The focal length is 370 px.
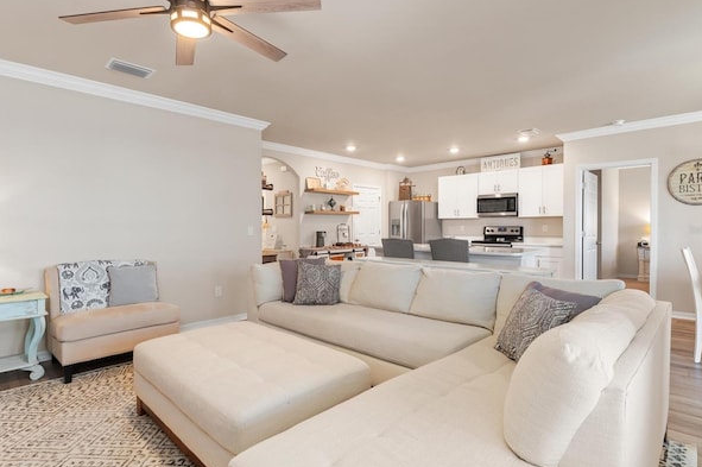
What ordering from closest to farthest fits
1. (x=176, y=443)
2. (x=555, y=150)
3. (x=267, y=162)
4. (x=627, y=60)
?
(x=176, y=443) → (x=627, y=60) → (x=555, y=150) → (x=267, y=162)

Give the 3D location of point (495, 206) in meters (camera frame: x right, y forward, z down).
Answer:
(2.57, 6.63, -0.49)

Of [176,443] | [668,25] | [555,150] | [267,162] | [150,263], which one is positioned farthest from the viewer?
[267,162]

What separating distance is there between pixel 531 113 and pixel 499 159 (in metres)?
2.47

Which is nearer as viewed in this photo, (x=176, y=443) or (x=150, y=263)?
(x=176, y=443)

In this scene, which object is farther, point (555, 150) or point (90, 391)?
point (555, 150)

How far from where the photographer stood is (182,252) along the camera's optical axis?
424 centimetres

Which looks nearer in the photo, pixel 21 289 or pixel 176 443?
pixel 176 443

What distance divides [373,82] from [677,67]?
2.57m

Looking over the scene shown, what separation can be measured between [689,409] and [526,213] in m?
4.18

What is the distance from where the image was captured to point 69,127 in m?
3.48

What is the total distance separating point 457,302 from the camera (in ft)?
8.86

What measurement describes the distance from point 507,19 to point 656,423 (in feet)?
7.71

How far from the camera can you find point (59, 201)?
11.3 ft

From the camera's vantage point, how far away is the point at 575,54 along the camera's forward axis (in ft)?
9.51

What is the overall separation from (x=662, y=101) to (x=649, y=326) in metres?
3.68

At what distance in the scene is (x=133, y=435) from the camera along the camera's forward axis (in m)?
2.17

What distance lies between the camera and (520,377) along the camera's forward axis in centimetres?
117

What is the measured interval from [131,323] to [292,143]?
142 inches

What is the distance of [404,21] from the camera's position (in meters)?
2.44

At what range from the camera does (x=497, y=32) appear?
2.57 m

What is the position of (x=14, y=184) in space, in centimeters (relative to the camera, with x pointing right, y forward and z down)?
(-287, 321, -42)

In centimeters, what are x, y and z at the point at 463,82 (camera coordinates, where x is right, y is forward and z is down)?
(104, 345, -140)
